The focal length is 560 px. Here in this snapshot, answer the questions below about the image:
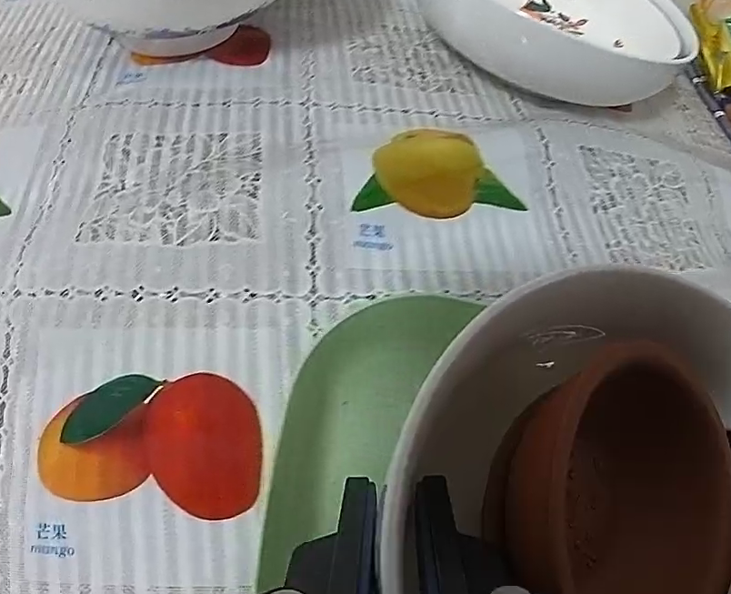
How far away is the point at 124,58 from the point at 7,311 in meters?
0.173

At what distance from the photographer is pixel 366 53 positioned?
12.52 inches

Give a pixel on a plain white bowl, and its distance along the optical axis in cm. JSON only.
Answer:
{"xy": [629, 321], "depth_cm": 12.1}

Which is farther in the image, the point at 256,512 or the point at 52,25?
the point at 52,25

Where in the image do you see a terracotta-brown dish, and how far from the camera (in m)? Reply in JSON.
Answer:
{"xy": [620, 494], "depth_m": 0.123}

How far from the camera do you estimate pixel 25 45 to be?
28.6 centimetres

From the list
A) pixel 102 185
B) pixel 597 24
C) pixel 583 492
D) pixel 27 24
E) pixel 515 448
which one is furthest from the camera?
pixel 597 24

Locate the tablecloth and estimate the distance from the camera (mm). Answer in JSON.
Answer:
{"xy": [184, 194], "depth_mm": 240}

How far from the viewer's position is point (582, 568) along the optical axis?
4.55 inches

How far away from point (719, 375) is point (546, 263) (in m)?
0.135

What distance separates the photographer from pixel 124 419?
0.184 meters

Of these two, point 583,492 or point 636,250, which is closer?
point 583,492

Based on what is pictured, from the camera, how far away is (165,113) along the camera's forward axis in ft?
0.873

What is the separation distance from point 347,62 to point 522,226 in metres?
0.143

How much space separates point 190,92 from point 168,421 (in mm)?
180

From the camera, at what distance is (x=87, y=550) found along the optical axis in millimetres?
158

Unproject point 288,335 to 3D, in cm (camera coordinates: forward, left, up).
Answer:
(21.2, 2.9, -1.4)

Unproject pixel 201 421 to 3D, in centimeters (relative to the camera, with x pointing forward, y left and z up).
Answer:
(19.0, 5.9, -4.3)

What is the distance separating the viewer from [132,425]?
0.184m

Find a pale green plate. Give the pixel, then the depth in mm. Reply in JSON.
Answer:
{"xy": [347, 394], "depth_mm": 161}

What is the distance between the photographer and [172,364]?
7.81 inches
